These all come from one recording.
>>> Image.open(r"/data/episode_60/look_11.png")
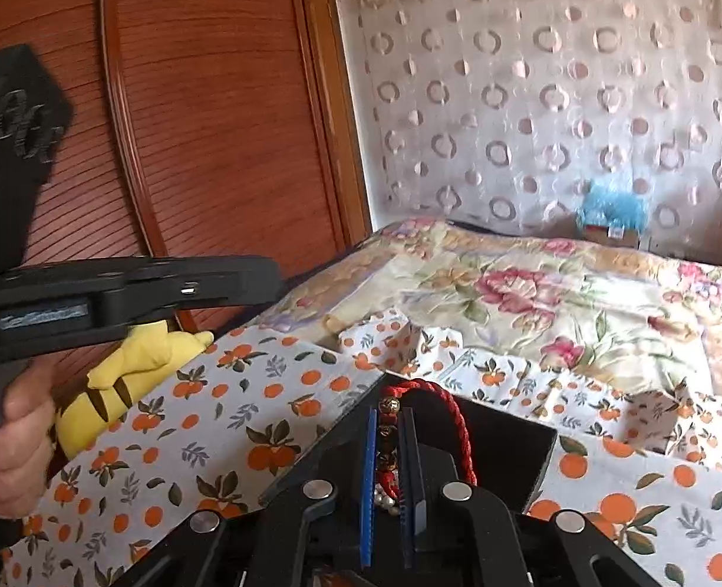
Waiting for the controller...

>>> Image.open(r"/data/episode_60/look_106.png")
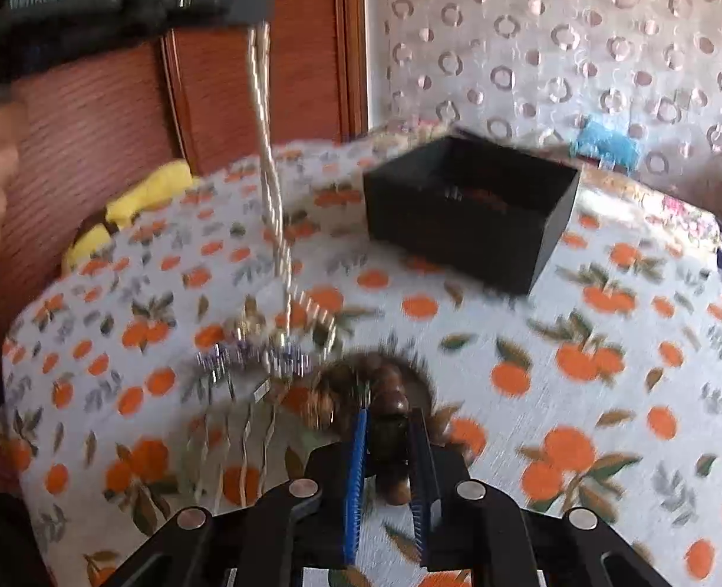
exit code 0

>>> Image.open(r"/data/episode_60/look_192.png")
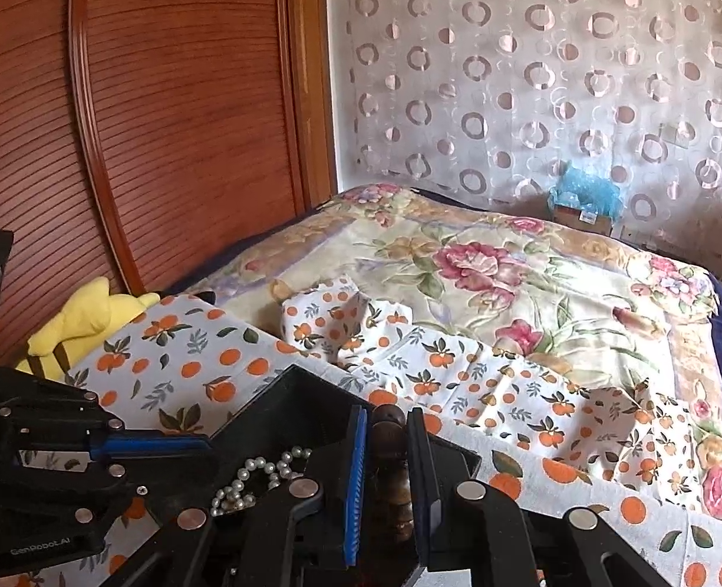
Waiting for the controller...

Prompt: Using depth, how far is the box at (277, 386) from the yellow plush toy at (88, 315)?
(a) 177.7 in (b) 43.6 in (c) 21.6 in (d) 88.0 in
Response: c

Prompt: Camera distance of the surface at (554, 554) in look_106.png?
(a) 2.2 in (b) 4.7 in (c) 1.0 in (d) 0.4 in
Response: a

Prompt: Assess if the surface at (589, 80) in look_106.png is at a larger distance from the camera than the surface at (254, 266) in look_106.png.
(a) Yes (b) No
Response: a

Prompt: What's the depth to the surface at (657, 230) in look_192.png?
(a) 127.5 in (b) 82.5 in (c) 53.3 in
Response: c

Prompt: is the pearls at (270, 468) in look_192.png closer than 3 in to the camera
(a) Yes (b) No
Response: b

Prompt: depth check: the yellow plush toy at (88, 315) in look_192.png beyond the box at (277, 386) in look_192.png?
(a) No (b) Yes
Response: b

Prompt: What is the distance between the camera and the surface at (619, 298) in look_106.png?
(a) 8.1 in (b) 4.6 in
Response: a

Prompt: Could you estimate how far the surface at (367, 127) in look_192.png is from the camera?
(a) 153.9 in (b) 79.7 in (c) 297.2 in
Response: b

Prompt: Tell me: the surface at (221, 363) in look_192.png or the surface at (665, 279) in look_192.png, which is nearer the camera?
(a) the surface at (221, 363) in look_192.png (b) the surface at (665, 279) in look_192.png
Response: a

